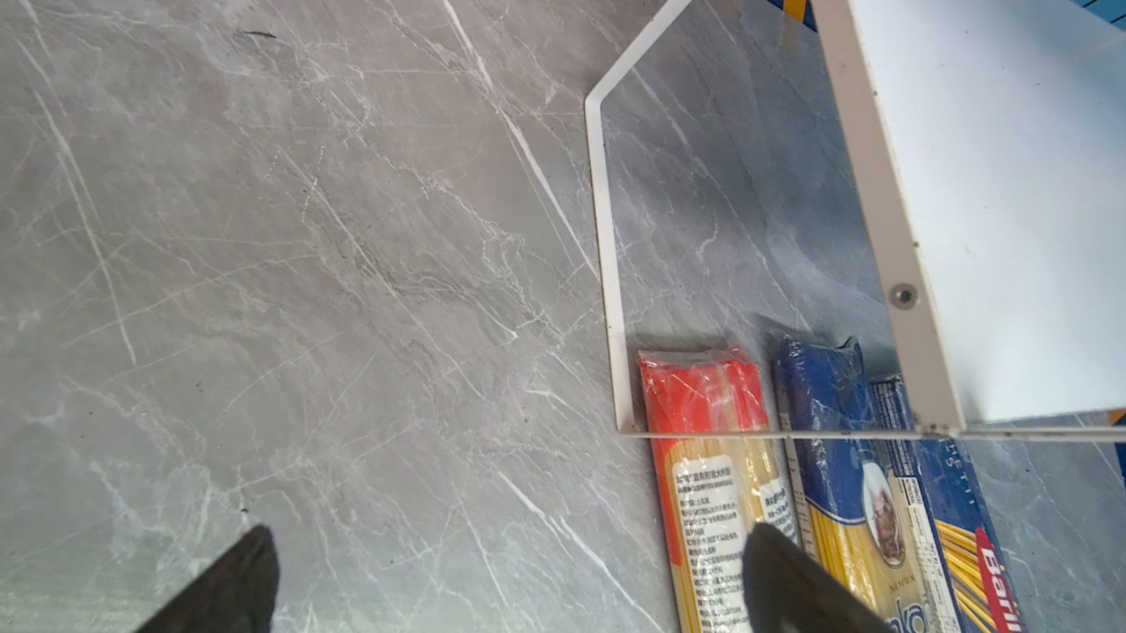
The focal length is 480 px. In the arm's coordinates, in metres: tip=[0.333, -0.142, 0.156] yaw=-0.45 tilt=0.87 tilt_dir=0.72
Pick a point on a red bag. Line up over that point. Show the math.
Red bag: at (714, 491)
Spot straight below the gripper: (385, 492)
Offset right in the image ≈ 0.165 m
Offset up in the image ≈ -0.004 m
Image right, in the arm's axes = (cos(yaw), sin(yaw)) = (cos(-0.45), sin(-0.45)) = (0.900, -0.435)
Image up, in the arm's axes = (-sin(yaw), cos(yaw)) = (0.435, 0.900)
Move = offset right × image right + offset up × image up = 0.165 × (0.900, -0.435) + (-0.004) × (0.435, 0.900) = (0.147, -0.075) m
New position = tip + move = (0.333, -0.142) + (0.147, -0.075) = (0.480, -0.217) m
Distance to move = √(0.147² + (-0.075)²) = 0.165 m
Already lined up (within 0.02 m)? 0.165 ≥ 0.02, so no
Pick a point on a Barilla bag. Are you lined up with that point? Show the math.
Barilla bag: at (987, 586)
Spot straight below the gripper: (385, 492)
Offset right in the image ≈ 0.370 m
Offset up in the image ≈ -0.063 m
Image right, in the arm's axes = (cos(yaw), sin(yaw)) = (cos(-0.45), sin(-0.45)) = (0.900, -0.435)
Image up, in the arm's axes = (-sin(yaw), cos(yaw)) = (0.435, 0.900)
Move = offset right × image right + offset up × image up = 0.370 × (0.900, -0.435) + (-0.063) × (0.435, 0.900) = (0.306, -0.218) m
New position = tip + move = (0.333, -0.142) + (0.306, -0.218) = (0.639, -0.360) m
Distance to move = √(0.306² + (-0.218)²) = 0.376 m
Lined up (within 0.02 m)? 0.376 ≥ 0.02, so no
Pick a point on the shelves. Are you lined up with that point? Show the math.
Shelves: at (1032, 193)
Spot straight below the gripper: (385, 492)
Offset right in the image ≈ 0.202 m
Offset up in the image ≈ 0.103 m
Image right, in the arm's axes = (cos(yaw), sin(yaw)) = (cos(-0.45), sin(-0.45)) = (0.900, -0.435)
Image up, in the arm's axes = (-sin(yaw), cos(yaw)) = (0.435, 0.900)
Move = offset right × image right + offset up × image up = 0.202 × (0.900, -0.435) + 0.103 × (0.435, 0.900) = (0.227, 0.005) m
New position = tip + move = (0.333, -0.142) + (0.227, 0.005) = (0.560, -0.137) m
Distance to move = √(0.227² + 0.005²) = 0.227 m
Lined up (within 0.02 m)? 0.227 ≥ 0.02, so no
